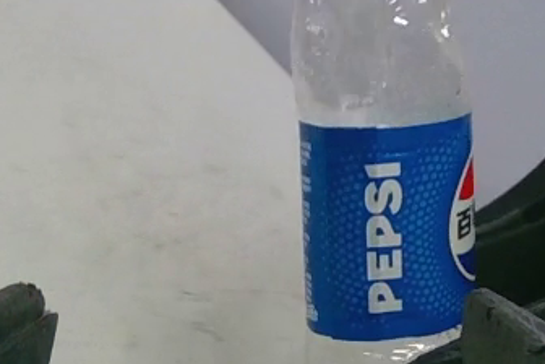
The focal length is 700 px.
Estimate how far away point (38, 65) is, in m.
0.645
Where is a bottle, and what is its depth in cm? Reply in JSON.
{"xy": [377, 56], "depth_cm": 22.5}
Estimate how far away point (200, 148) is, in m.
0.691
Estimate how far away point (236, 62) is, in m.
0.830
